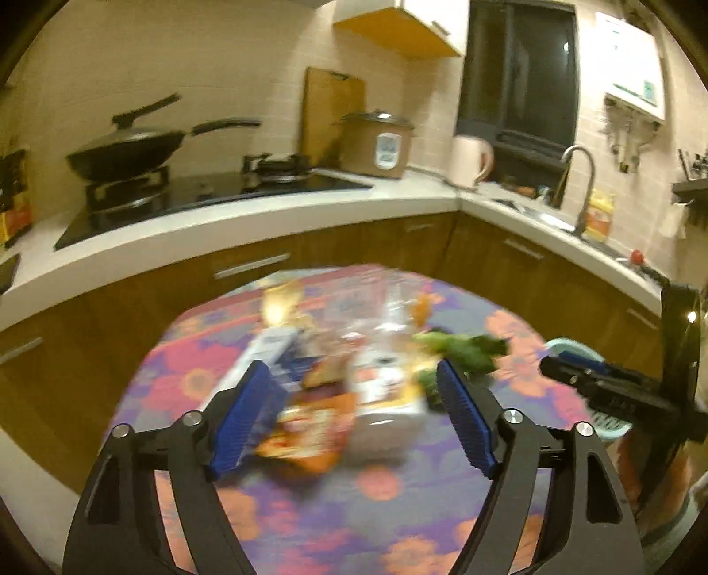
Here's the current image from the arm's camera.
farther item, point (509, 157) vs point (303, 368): point (509, 157)
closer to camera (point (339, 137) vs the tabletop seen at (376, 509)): the tabletop seen at (376, 509)
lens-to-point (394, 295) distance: 26.0cm
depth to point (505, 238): 79.6cm
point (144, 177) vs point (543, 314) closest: point (144, 177)
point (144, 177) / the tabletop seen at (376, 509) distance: 74.9cm
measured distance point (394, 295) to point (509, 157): 142.0cm
